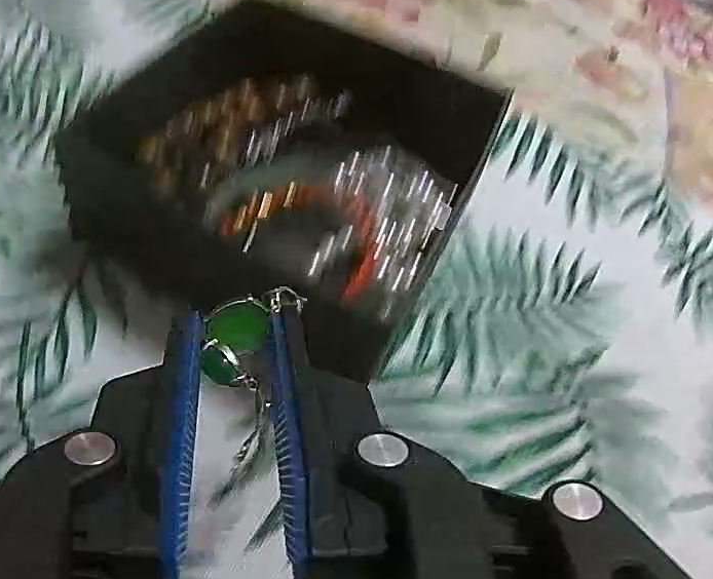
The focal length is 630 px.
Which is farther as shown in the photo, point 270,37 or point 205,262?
point 270,37

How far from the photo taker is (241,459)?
0.20m

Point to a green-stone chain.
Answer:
(234, 329)

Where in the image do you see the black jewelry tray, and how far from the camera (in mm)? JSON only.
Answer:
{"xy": [134, 179], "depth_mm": 181}

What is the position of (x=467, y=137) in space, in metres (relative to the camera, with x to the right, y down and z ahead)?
(0.048, -0.063, 0.260)

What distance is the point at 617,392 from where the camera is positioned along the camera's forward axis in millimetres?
237

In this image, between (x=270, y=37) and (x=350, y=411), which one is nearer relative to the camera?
(x=350, y=411)

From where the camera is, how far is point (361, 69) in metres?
0.26

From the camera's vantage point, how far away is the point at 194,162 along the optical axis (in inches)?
9.27

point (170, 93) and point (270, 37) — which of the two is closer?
point (170, 93)

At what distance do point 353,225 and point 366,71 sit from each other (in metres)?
0.07

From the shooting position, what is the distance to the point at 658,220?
0.30 meters

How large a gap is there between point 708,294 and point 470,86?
0.16m

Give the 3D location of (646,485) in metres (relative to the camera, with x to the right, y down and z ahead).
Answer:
(0.112, 0.077, 0.215)

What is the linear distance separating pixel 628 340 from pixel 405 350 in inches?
3.94

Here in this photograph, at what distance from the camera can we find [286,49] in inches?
10.62

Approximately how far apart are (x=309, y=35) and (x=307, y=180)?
69 millimetres

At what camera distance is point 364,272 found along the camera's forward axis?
0.722ft

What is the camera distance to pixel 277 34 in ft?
0.87
